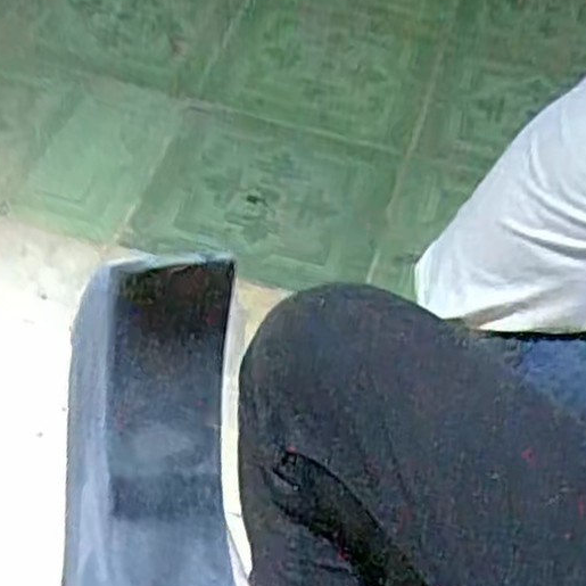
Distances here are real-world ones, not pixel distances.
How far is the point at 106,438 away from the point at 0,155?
4.277 ft

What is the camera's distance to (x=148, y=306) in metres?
0.259

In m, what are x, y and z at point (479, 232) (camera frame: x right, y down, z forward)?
(0.197, -0.059, 0.989)

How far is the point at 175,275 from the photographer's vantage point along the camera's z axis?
25.9cm

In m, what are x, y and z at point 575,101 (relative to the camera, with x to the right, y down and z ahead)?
(0.281, -0.184, 0.958)

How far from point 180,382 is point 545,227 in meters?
0.704

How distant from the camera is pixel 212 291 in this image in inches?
10.62

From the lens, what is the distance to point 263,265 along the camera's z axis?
141.6cm

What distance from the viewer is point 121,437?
269mm

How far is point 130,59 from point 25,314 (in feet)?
1.940

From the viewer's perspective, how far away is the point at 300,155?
61.14 inches

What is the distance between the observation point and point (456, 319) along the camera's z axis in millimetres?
1015

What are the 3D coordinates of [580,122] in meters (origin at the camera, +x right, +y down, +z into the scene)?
(0.274, -0.157, 0.914)

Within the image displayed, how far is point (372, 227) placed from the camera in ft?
4.702

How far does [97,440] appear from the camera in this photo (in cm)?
27.0
